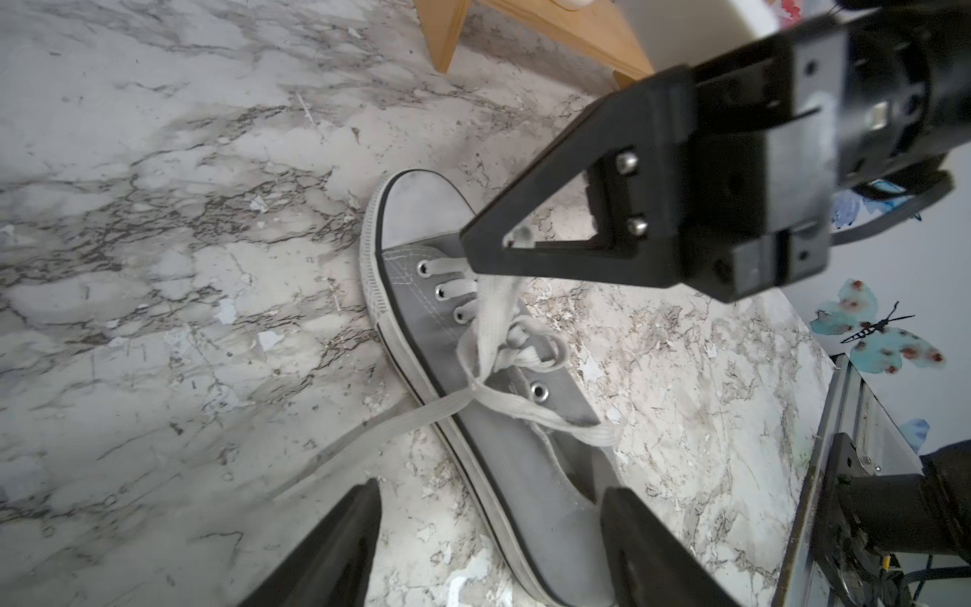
[request] How far are the tips of the gripper jaws from the grey sneaker @ (505, 436)? No need to be exact.
[reply] around 9 centimeters
